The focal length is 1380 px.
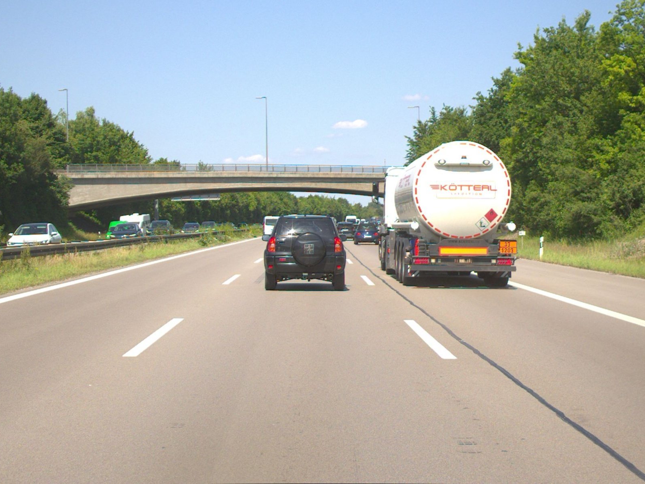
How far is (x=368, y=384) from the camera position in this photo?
1294cm

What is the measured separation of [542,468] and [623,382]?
5.08m

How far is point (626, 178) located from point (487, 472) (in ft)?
193

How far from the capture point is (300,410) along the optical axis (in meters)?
11.2

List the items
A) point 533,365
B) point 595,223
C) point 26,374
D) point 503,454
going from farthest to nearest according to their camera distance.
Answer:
point 595,223
point 533,365
point 26,374
point 503,454

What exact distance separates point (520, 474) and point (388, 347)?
27.1 ft

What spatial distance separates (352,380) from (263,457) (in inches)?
171

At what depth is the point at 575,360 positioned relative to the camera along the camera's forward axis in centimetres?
1546

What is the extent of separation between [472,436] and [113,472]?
111 inches

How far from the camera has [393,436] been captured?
32.1 feet

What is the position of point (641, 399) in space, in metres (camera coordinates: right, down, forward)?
(2.81, 1.37, 12.17)

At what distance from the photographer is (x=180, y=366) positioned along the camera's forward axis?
1427 cm

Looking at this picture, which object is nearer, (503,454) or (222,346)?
(503,454)

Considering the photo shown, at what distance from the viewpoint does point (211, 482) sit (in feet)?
26.6

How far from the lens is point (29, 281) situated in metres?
30.4

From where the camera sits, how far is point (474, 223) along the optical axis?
101 ft

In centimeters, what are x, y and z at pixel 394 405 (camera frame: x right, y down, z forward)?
(59, 135, 1145)

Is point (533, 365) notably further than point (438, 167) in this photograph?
No

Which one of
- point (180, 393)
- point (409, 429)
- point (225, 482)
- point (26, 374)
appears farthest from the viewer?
point (26, 374)

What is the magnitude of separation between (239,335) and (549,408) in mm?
7295

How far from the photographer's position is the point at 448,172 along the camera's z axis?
101ft

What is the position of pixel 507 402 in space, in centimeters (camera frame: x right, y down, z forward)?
(158, 136, 1180)
